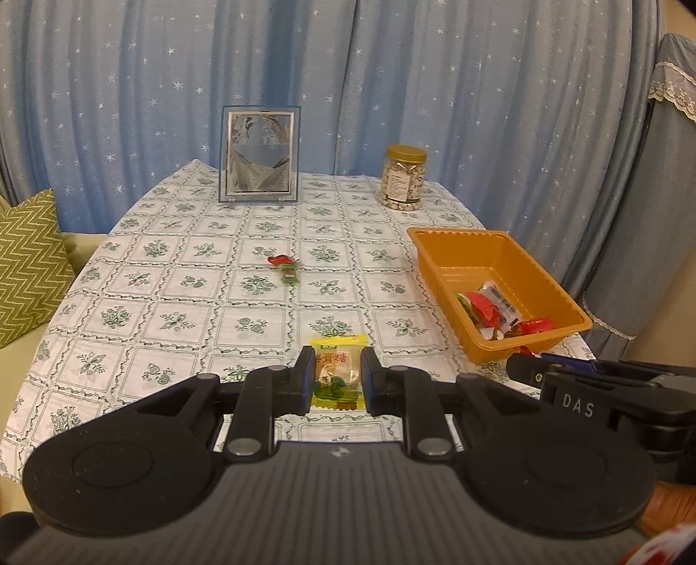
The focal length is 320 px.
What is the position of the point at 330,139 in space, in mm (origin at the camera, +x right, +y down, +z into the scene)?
(-25, -383, 864)

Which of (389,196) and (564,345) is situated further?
(389,196)

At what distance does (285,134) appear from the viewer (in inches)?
25.70

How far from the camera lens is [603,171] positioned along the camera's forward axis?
954 millimetres

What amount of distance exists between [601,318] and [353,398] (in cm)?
147.8

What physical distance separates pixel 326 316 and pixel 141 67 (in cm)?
90.5

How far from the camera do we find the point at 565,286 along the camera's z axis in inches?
51.21

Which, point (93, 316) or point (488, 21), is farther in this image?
point (488, 21)

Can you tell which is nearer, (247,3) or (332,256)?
(332,256)

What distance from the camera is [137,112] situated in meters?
0.756

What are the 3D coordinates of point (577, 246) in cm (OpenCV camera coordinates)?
(105.5, -12.6, 115.9)

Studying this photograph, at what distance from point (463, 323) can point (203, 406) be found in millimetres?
322

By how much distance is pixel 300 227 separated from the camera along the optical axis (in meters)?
0.612

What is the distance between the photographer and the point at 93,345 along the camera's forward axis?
32.1cm

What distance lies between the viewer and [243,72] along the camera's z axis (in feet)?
2.468

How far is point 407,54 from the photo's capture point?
0.779m

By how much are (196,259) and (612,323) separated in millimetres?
1540

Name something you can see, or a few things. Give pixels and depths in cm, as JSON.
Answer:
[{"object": "yellow candy packet", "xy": [337, 369], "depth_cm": 13.3}, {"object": "gold-lidded jar", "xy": [403, 177], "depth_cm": 69.5}]
